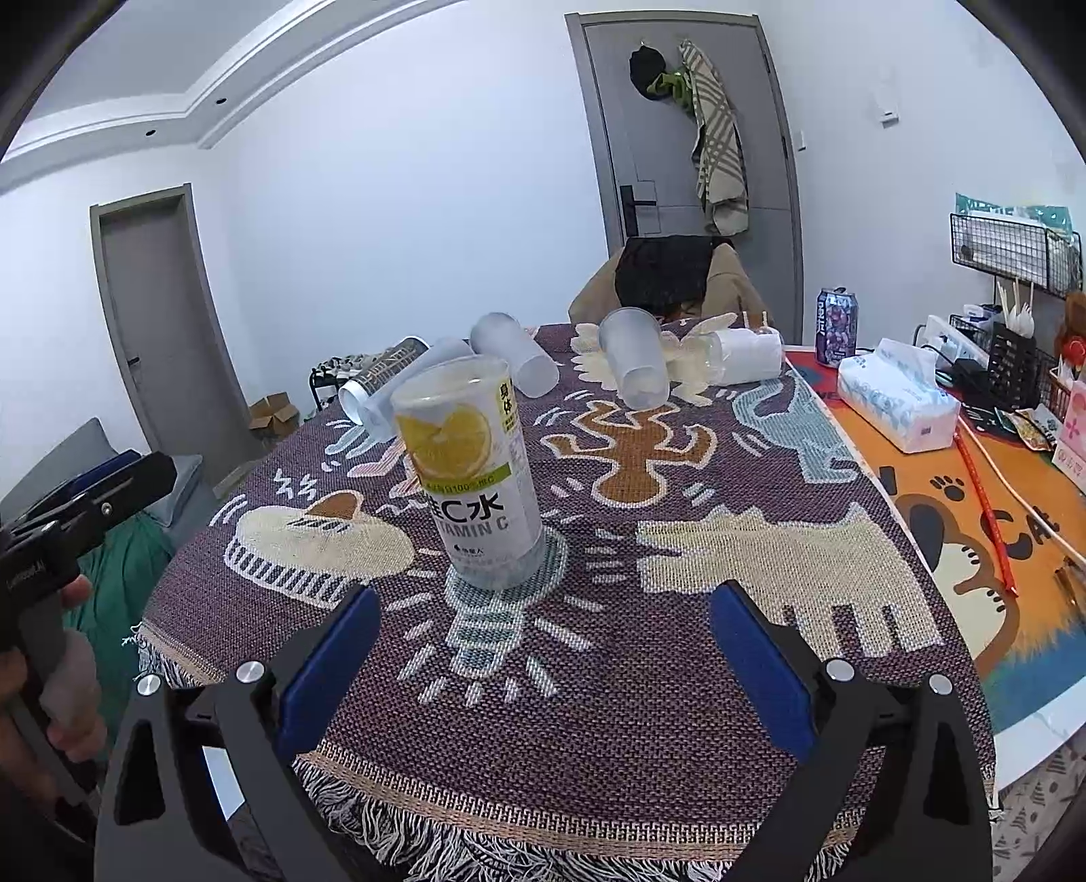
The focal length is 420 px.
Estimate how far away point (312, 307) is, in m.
1.996
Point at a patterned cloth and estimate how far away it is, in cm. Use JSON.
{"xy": [567, 724], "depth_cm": 16.7}
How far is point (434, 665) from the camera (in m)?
0.206
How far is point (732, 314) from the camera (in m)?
0.582
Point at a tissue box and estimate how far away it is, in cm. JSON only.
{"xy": [891, 387], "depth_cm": 30.4}
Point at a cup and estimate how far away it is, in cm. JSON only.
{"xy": [631, 344], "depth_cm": 45.2}
